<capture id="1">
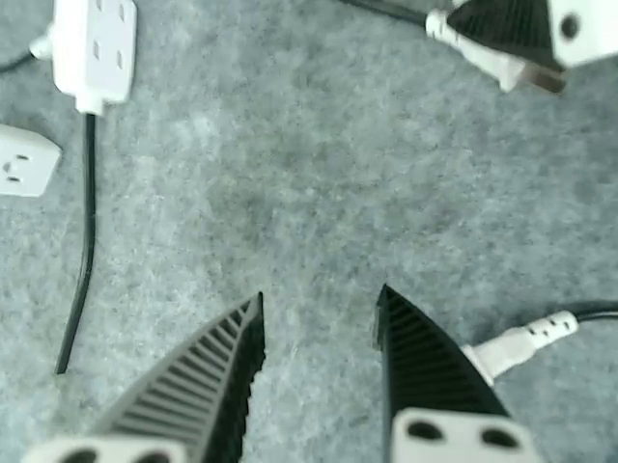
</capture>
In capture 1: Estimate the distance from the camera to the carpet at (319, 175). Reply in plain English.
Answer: 18.0 cm or so.
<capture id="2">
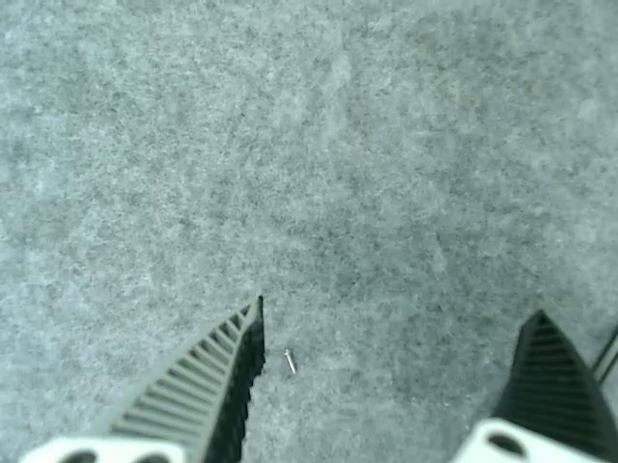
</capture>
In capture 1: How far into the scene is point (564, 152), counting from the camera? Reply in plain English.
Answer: Somewhere near 15.1 cm.
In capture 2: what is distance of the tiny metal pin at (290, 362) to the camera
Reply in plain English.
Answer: Its depth is about 16.3 cm.
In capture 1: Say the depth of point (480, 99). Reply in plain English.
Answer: Estimated at 16.0 cm.
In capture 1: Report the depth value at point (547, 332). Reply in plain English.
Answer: Depth: 14.5 cm.
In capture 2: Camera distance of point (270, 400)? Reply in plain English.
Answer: The camera is 16.3 cm from point (270, 400).
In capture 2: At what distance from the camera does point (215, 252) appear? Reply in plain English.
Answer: The depth is 16.2 cm.
